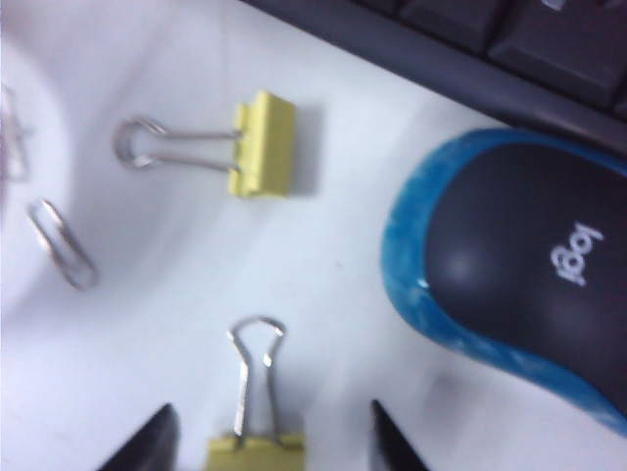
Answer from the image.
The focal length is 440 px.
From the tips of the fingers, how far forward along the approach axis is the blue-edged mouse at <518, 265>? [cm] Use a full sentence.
Projected onto the approach axis, the distance from the fingertips to the blue-edged mouse at <518, 265> comes to 1.2 cm.
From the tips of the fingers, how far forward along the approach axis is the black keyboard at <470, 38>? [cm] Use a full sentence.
Projected onto the approach axis, the distance from the fingertips to the black keyboard at <470, 38> comes to 5.5 cm.
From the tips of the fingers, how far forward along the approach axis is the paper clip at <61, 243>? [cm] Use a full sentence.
Projected onto the approach axis, the distance from the fingertips to the paper clip at <61, 243> comes to 4.0 cm.
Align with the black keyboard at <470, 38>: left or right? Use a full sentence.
The side of the gripper that the black keyboard at <470, 38> is on is the right.
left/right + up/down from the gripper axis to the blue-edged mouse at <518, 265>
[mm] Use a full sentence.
Move the gripper 48 mm to the right and 30 mm up.
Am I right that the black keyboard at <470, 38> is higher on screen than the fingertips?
Yes.
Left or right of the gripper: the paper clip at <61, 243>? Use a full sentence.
The lateral correction needed for the paper clip at <61, 243> is to the left.
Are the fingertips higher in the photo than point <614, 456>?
Yes.
